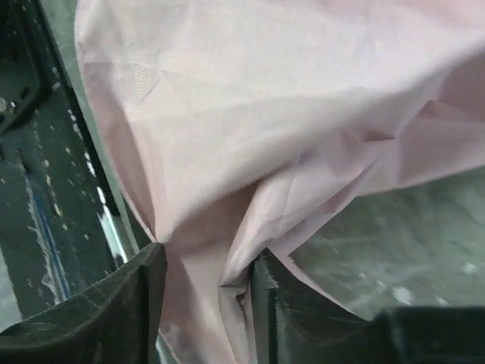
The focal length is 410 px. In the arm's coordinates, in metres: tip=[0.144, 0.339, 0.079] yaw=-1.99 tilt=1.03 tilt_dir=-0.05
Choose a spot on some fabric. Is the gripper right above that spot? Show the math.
Fabric: pixel (294, 92)
Where the gripper would land: (207, 254)
Error right in the image ≈ 0.043 m
Error up in the image ≈ 0.046 m
Image right, in the arm's axes = (cos(yaw), sin(yaw)) = (cos(-1.99), sin(-1.99)) = (-0.407, -0.913)
Image up, in the arm's axes = (-sin(yaw), cos(yaw)) = (0.913, -0.407)
Move = error right × image right + error up × image up = 0.043 × (-0.407, -0.913) + 0.046 × (0.913, -0.407) = (0.024, -0.058) m
New position = tip + move = (0.144, 0.339) + (0.024, -0.058) = (0.168, 0.281) m
Length of the move = √(0.024² + (-0.058)²) = 0.063 m
Lined up (within 0.02 m)? 0.063 ≥ 0.02, so no
